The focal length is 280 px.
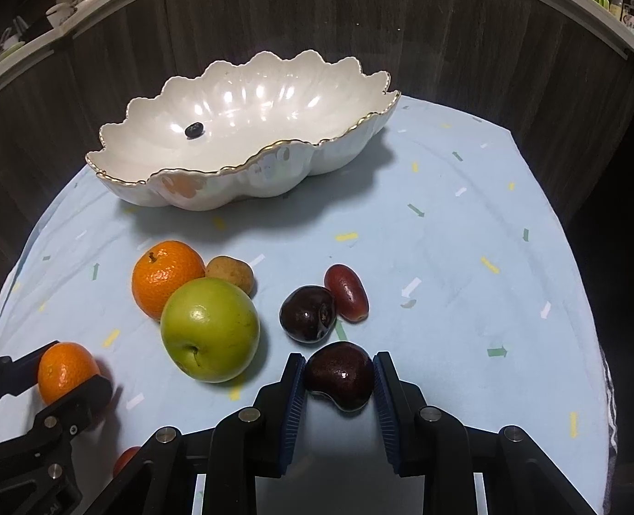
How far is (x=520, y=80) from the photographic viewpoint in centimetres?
35.8

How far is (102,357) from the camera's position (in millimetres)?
133

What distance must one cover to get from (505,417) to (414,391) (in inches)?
3.05

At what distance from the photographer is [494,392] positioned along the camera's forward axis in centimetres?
11.3

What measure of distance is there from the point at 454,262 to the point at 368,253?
5.7 centimetres

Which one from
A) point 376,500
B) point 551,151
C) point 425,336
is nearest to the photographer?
point 376,500

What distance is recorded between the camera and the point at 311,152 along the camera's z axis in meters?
0.15

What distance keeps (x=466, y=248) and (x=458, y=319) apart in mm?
56

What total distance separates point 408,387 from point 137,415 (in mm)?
138

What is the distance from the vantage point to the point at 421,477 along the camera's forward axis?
0.301ft

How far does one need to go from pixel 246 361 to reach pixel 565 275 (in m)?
0.22

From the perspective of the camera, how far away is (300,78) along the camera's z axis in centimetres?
29.8

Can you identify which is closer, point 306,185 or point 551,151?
point 306,185

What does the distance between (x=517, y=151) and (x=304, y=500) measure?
1.218 ft

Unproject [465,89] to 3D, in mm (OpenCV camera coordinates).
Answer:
(273, -331, 420)

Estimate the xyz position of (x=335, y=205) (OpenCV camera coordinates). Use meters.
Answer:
(0.013, -0.038, 0.205)

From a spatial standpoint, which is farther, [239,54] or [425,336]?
[239,54]

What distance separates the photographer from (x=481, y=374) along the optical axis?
0.12 meters

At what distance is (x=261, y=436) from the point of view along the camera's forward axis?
0.07m

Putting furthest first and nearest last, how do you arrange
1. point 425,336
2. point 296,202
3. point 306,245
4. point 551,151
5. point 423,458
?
point 551,151
point 296,202
point 306,245
point 425,336
point 423,458

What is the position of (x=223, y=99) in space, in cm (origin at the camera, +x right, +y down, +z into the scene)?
(-12.0, -20.1, 30.5)

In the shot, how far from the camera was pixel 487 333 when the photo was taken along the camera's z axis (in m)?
0.14

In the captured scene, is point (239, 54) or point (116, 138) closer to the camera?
point (116, 138)
